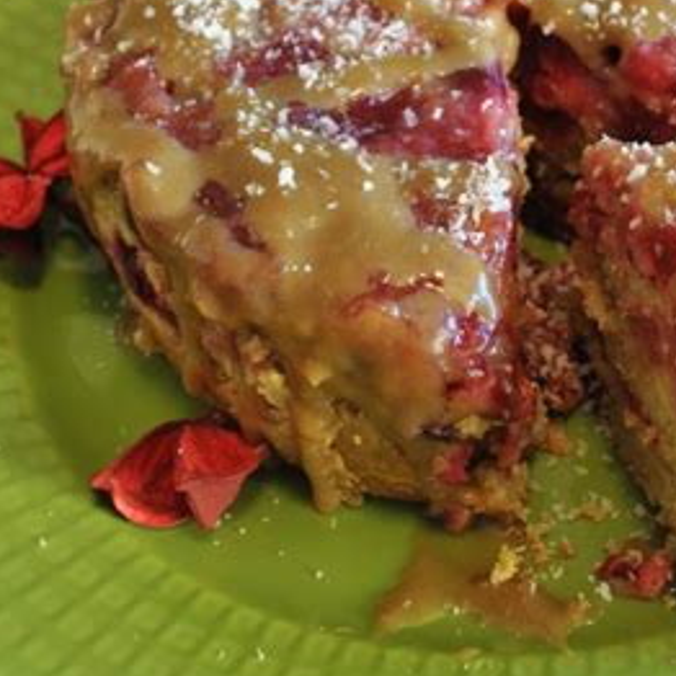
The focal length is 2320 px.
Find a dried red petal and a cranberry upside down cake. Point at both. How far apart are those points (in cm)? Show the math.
Dried red petal: pixel (179, 473), depth ≈ 47.8 cm
Cranberry upside down cake: pixel (468, 81), depth ≈ 50.2 cm
Difference across the image ≈ 10.1 cm
Depth difference = 50.2 − 47.8 = 2.4 cm
Straight-line distance = √(difference across the image² + depth difference²) = √(10.1² + 2.4²) = 10.4 cm
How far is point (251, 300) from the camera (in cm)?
46.7
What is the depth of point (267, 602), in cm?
46.9
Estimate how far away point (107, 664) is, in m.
0.44
